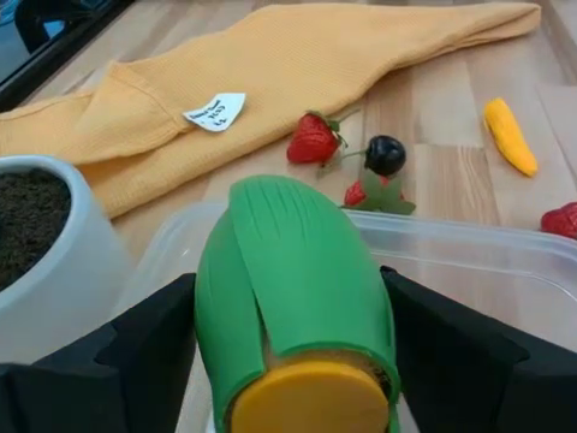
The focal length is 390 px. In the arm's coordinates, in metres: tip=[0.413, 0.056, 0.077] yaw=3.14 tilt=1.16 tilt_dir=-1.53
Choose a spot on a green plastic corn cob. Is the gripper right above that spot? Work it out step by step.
Green plastic corn cob: pixel (295, 304)
Spot straight below the gripper: (283, 288)
Gap right in the image ≈ 0.002 m
Gap up in the image ≈ -0.022 m
Image right, in the arm's axes = (cos(yaw), sin(yaw)) = (cos(3.14), sin(3.14)) = (-1.000, 0.002)
Image up, in the arm's axes = (-sin(yaw), cos(yaw)) = (-0.002, -1.000)
Move = gap right · image right + gap up · image up = 0.002 · (-1.000, 0.002) + (-0.022) · (-0.002, -1.000) = (-0.002, 0.022) m
Target = tip + move = (0.413, 0.056) + (-0.002, 0.022) = (0.411, 0.078) m
Length of the move = √((-0.002)² + 0.022²) = 0.022 m
Lined up (within 0.02 m)? 0.022 ≥ 0.02, so no
